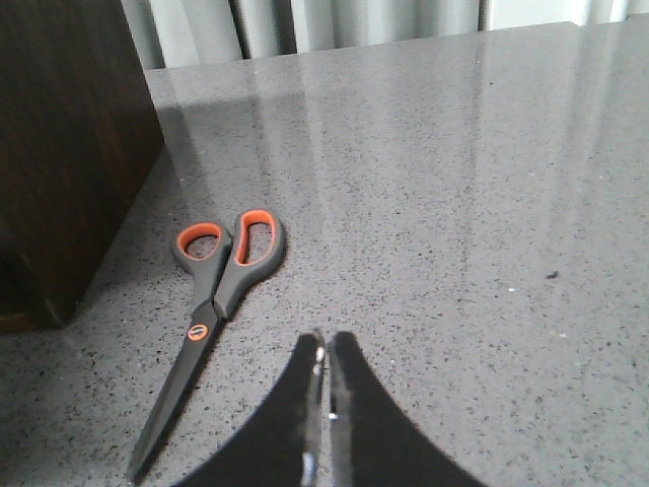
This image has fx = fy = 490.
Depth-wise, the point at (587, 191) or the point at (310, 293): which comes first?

The point at (310, 293)

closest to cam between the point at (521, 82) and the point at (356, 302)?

The point at (356, 302)

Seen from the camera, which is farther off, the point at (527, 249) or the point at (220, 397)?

The point at (527, 249)

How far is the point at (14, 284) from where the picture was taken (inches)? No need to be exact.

~11 in

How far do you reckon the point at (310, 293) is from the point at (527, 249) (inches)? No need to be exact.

~6 in

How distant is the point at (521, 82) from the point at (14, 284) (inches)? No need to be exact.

~20 in

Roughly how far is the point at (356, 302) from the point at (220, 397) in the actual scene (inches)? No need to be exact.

~4 in

